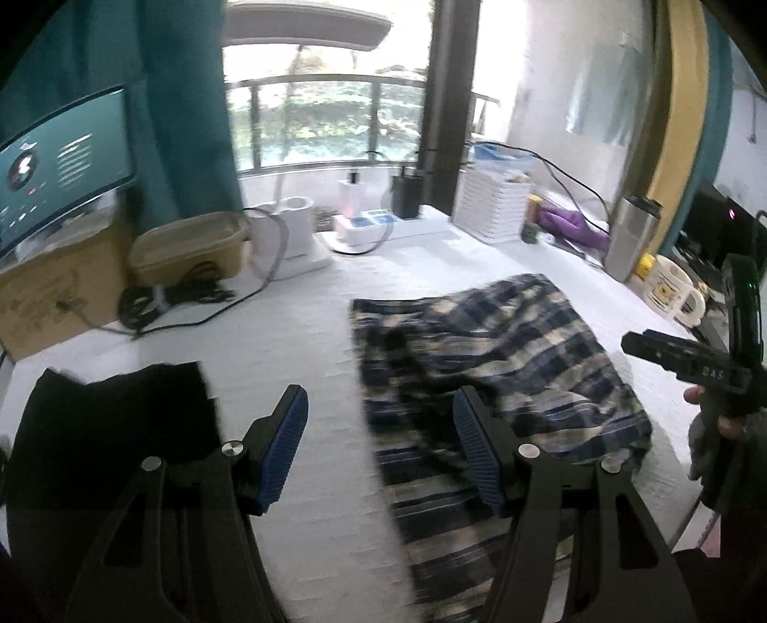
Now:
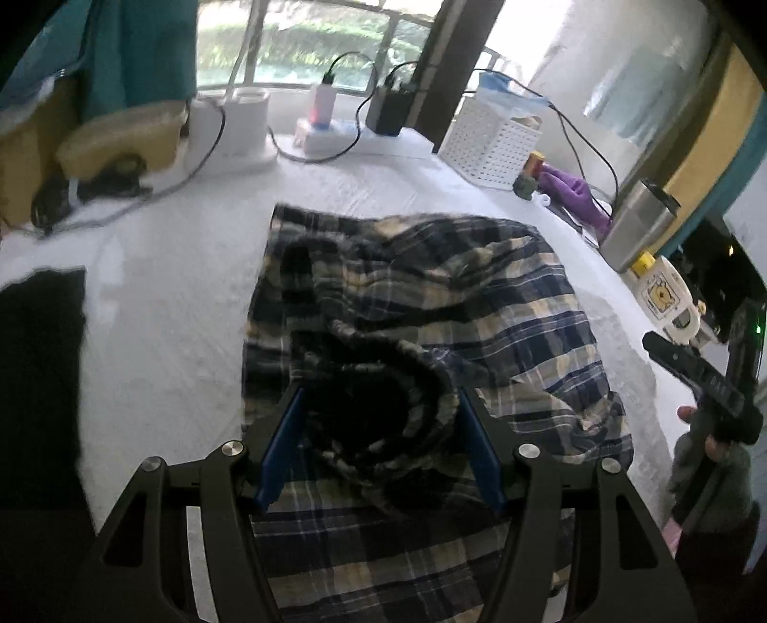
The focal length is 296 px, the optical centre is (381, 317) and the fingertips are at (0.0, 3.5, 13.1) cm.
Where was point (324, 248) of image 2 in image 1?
[411, 331]
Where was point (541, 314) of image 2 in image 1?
[556, 341]
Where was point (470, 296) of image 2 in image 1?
[504, 341]
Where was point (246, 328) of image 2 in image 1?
[360, 391]
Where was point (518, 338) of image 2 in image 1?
[542, 362]
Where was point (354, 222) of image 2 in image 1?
[410, 303]
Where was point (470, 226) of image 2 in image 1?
[494, 292]
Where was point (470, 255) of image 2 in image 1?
[498, 313]
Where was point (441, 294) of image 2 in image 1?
[485, 343]
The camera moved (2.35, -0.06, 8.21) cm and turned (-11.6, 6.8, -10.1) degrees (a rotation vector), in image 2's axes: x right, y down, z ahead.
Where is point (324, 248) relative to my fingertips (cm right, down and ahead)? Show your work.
In image 1: (411, 331)
Lens distortion: small
With the camera's turn undone = (411, 331) rotated by (11.6, -6.8, 10.1) degrees = (378, 273)
Disparity in x = 378 - 324 = 54 px
Pixels from centre = 378 - 381 = -3 px
Depth = (focal length · move right - pixels from centre · move ahead) / disparity = (296 · 2.35 - (-3) · 8.21) / 54 = (695.6 - (-24.63)) / 54 = 720.23 / 54 = 13.3 cm
Right of the camera ≈ -2.7 cm
Down from the camera ≈ -3.3 cm
Offset = (right, down, depth) - fingertips = (-2.7, -3.3, 13.3) - (0.0, 3.5, 13.1) = (-2.7, -6.8, 0.2) cm
Between the fingers? no
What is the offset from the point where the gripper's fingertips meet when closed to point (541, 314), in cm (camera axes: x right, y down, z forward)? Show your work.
In image 1: (556, 341)
Lens distortion: too large to triangulate
Depth ≈ 17.8 cm
Right of the camera ≈ 10.7 cm
Down from the camera ≈ -0.2 cm
Offset = (right, down, depth) - fingertips = (10.7, -0.2, 17.8) - (0.0, 3.5, 13.1) = (10.7, -3.7, 4.7) cm
Between the fingers? no
